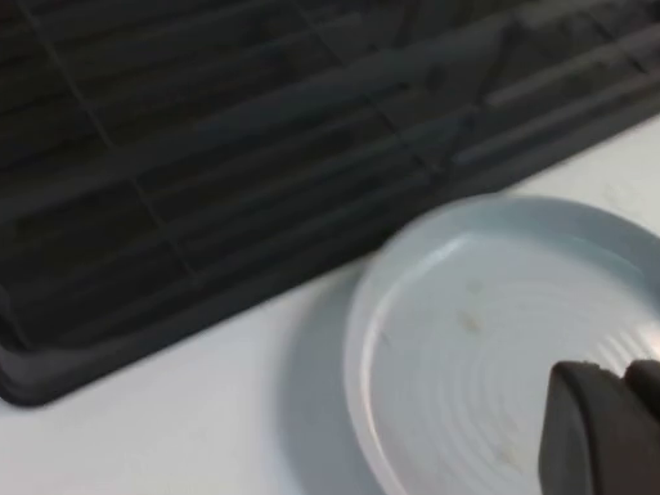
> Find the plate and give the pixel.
x=489, y=324
